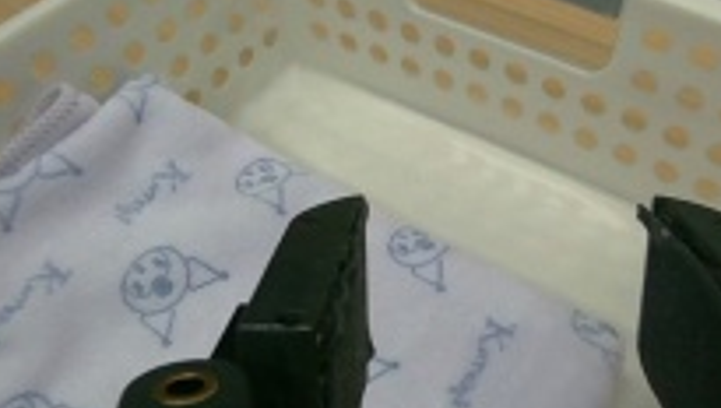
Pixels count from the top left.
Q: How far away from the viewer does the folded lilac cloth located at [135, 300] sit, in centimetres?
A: 22.3 cm.
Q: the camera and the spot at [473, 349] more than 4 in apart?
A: Yes.
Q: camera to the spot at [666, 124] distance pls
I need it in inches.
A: 9.3 in.
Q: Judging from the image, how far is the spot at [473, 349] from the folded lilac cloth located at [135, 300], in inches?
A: 3.8 in.
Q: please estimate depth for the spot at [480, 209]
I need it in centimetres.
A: 27.1 cm.
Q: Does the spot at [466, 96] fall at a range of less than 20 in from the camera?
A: Yes.
